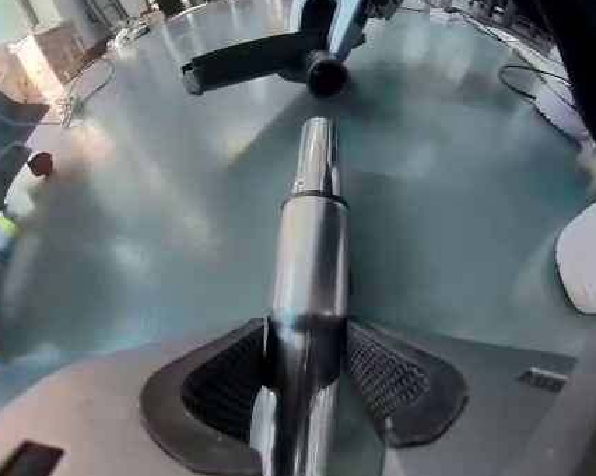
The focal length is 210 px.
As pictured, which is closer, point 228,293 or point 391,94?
point 228,293

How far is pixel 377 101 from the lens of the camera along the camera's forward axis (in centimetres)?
20.7

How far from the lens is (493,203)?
0.148 m

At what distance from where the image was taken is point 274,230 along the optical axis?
0.527ft

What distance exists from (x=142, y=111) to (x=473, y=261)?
489mm

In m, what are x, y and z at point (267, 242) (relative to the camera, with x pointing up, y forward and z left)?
(-0.004, 0.157, 0.022)

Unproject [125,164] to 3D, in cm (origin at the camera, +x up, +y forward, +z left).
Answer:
(9.0, 21.9, 22.4)

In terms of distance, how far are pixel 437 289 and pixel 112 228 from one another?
29.4 cm

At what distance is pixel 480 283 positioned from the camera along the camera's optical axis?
0.127 meters

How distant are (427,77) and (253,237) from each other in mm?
325

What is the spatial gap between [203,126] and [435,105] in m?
0.290

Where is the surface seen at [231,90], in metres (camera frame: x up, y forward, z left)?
(0.214, 0.259, 0.099)

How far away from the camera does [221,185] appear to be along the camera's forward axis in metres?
0.185

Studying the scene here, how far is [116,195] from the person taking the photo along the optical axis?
0.198m

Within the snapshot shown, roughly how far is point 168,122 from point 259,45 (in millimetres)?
171

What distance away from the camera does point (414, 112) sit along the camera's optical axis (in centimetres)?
19.7

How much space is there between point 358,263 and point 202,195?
147mm

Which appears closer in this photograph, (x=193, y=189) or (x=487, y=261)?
(x=487, y=261)

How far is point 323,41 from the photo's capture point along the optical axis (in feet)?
0.607

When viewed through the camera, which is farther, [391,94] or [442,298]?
[391,94]

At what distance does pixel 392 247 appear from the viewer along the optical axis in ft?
0.478
